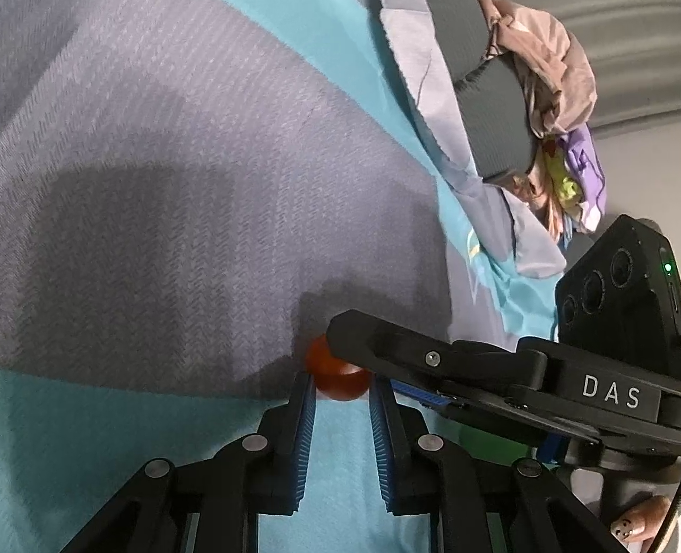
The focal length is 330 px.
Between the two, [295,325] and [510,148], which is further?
[510,148]

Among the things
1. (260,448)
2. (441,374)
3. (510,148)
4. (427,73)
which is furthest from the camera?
(510,148)

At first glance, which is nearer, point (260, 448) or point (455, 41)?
point (260, 448)

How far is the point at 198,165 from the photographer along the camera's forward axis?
0.377ft

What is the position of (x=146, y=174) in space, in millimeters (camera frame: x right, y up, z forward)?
(-68, 37, 97)

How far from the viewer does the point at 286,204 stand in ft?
0.491

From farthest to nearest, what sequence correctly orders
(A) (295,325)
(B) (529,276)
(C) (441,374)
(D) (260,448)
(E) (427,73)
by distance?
1. (B) (529,276)
2. (E) (427,73)
3. (A) (295,325)
4. (C) (441,374)
5. (D) (260,448)

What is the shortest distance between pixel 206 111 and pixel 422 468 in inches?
5.86

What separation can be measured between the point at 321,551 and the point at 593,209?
0.781 m

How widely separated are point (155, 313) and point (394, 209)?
0.156 meters

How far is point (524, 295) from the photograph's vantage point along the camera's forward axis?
643 mm

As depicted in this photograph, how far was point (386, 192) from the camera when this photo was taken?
0.659 feet

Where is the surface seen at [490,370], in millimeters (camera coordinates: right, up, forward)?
(43, -27, 84)

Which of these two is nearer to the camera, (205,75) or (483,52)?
(205,75)

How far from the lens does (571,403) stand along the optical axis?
65 millimetres

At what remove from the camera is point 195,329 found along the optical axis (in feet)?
0.335

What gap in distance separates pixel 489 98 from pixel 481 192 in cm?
18.7

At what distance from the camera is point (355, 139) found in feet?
0.584

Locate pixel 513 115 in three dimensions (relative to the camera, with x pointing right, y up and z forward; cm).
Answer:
(30.5, 29.2, 47.4)

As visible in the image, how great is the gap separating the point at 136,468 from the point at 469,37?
1.808ft

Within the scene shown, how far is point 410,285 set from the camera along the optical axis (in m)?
0.196

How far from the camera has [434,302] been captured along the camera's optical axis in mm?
198

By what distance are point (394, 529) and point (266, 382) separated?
0.111m
